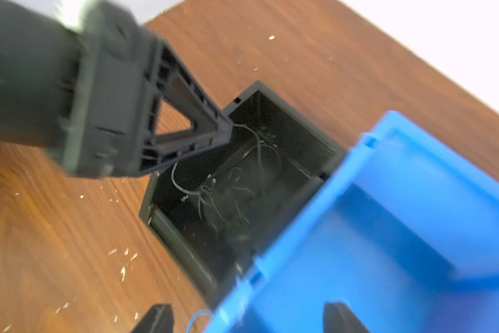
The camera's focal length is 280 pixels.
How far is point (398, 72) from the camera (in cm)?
42.0
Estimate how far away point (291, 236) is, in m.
0.205
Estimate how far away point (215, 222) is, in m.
0.324
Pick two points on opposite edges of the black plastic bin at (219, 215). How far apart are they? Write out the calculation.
Actual size ≈ 18.1 cm
Edges: (172, 255), (296, 111)
Size in pixels = √((296 − 172)² + (255 − 111)²) = 190 px
